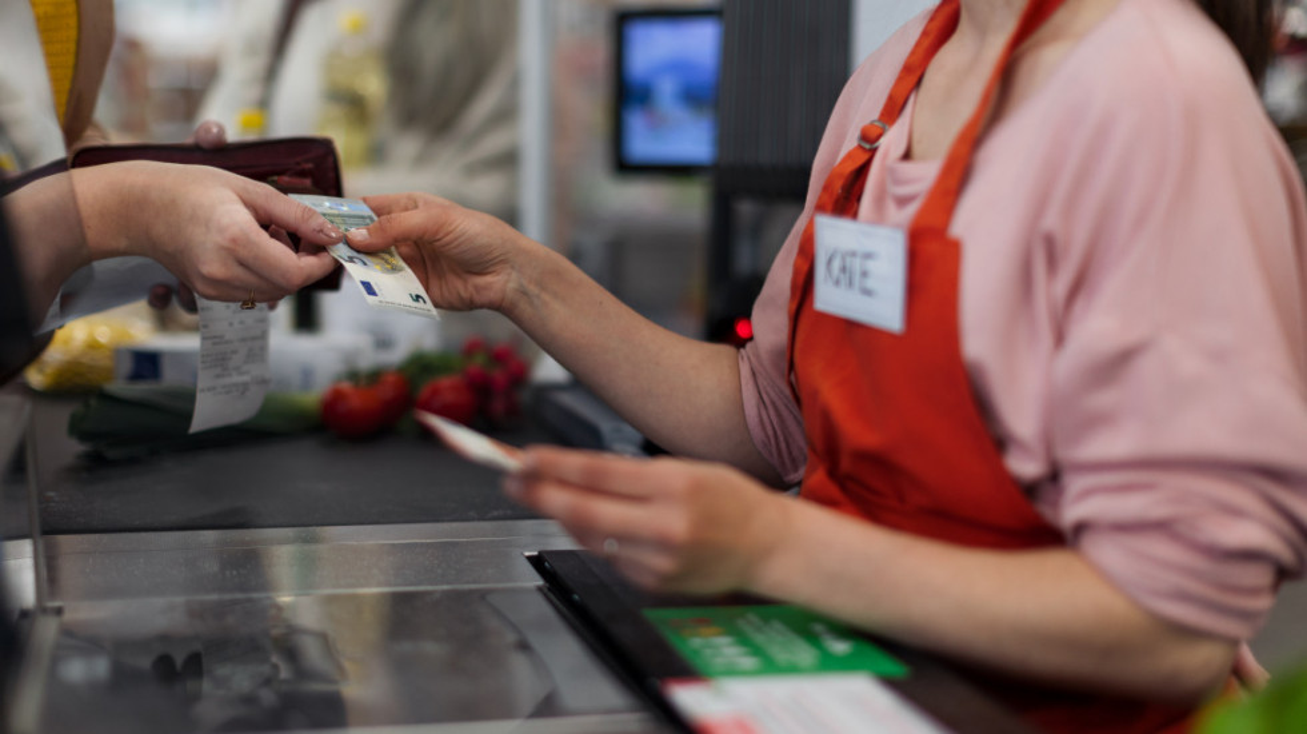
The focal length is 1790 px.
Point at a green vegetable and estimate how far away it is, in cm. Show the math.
Pixel: (172, 419)
Opposite edges: (68, 422), (319, 417)
Span in the image = √((319 - 68)² + (422 - 417)²) = 251 px
True span ≈ 18.6 cm
Depth = focal length × true span / span in the image = 1790 × 18.6 / 251 = 132.6 cm
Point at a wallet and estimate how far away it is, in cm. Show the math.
Pixel: (247, 163)
Opposite edges: (76, 152), (340, 182)
Span in the image = √((340 - 76)² + (182 - 152)²) = 266 px
True span ≈ 17.9 cm
Depth = focal length × true span / span in the image = 1790 × 17.9 / 266 = 120.5 cm
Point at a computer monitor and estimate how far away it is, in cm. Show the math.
Pixel: (667, 90)
Opposite edges: (662, 171), (671, 10)
Span in the image = √((671 - 662)² + (171 - 10)²) = 161 px
True span ≈ 27.5 cm
Depth = focal length × true span / span in the image = 1790 × 27.5 / 161 = 305.7 cm
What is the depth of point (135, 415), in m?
1.316
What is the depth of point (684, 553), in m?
0.851
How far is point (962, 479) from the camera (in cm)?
93.8
